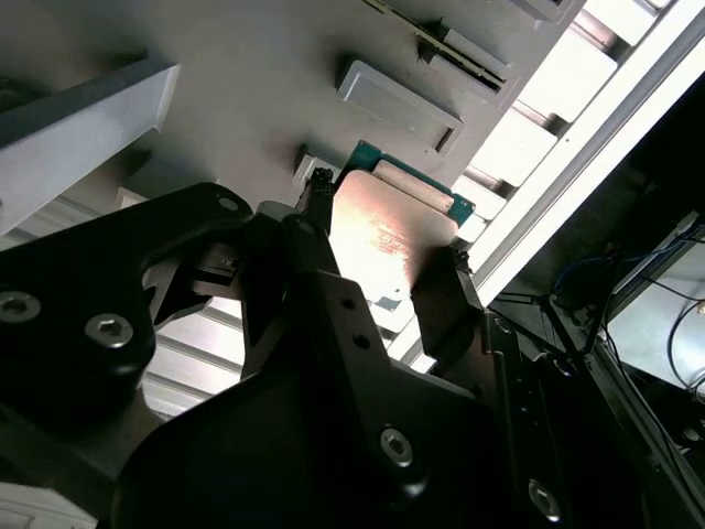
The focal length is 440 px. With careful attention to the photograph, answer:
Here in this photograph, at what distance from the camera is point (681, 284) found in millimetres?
1125

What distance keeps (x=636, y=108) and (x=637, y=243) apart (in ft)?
3.270

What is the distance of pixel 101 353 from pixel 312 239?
0.055 m

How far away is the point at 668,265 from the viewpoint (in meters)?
1.090

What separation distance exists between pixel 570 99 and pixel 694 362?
146.5 centimetres

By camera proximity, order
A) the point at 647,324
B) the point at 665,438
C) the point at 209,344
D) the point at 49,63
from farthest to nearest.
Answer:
the point at 647,324 → the point at 665,438 → the point at 209,344 → the point at 49,63

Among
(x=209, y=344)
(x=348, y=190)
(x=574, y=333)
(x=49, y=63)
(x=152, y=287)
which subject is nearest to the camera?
(x=152, y=287)

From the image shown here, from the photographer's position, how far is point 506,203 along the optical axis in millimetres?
239

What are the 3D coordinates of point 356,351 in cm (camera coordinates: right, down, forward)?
(0.1, 1.5, 7.6)

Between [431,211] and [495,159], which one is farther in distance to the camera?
[495,159]

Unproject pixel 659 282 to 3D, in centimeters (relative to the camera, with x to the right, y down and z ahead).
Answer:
(80.1, 5.3, 112.3)

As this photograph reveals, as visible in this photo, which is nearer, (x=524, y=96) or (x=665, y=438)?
(x=524, y=96)

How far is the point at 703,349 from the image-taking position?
4.130ft

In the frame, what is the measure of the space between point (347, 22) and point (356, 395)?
0.558 feet

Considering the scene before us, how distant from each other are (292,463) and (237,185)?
0.186 meters

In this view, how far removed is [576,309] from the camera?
4.282 feet

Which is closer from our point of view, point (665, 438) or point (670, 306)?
point (665, 438)

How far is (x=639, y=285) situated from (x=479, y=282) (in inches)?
43.21

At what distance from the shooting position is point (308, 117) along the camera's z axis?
0.679ft

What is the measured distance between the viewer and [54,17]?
18.6 cm

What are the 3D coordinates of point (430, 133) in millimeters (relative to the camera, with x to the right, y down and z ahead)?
(37, -60, 203)

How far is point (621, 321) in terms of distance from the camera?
1.198m

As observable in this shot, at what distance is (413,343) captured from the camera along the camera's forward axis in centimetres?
29.7
